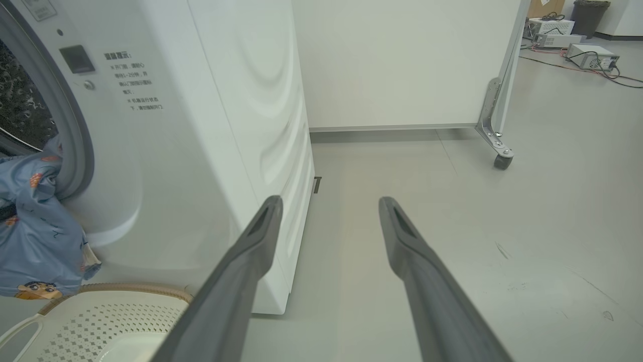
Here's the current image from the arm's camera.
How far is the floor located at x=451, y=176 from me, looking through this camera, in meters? around 0.75 m
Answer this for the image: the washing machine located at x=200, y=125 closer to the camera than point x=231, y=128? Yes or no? yes
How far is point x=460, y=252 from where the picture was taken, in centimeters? around 54 cm
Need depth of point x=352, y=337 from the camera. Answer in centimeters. around 43 cm
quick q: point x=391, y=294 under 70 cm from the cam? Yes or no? yes
